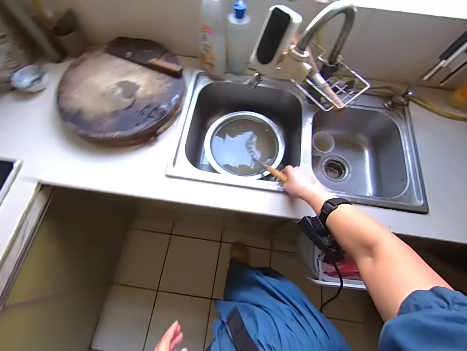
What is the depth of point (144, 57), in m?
0.70
